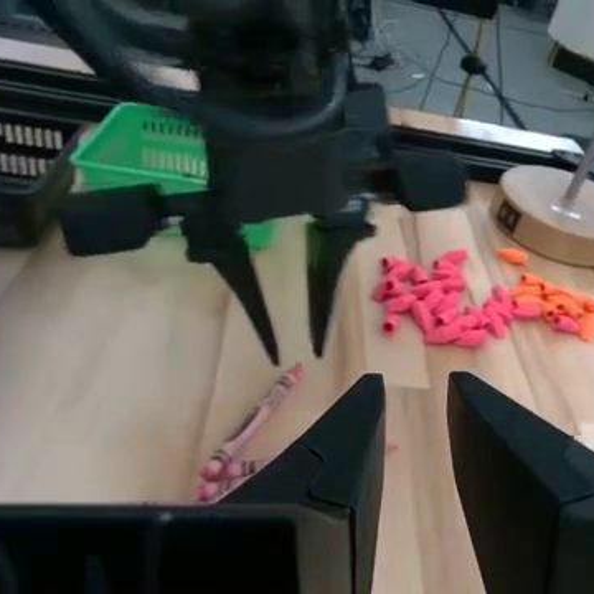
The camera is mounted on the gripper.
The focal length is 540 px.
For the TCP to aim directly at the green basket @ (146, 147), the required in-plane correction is eight inches to the left and one inch up.
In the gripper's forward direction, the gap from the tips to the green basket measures fifteen inches.
